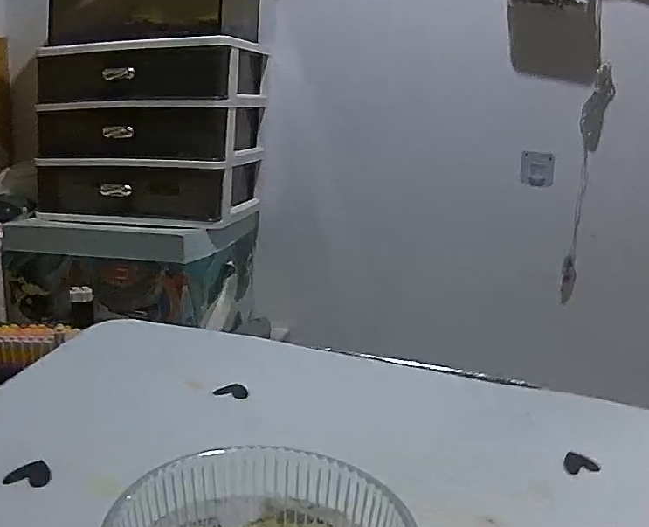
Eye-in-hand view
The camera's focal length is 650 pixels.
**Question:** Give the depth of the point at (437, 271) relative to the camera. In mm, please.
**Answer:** 1118

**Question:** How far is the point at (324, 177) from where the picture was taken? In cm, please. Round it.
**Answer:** 113

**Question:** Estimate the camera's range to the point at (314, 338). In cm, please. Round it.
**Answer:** 118

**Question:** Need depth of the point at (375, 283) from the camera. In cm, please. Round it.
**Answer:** 114

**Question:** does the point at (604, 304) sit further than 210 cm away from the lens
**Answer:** no

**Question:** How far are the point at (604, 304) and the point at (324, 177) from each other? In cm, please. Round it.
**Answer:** 53

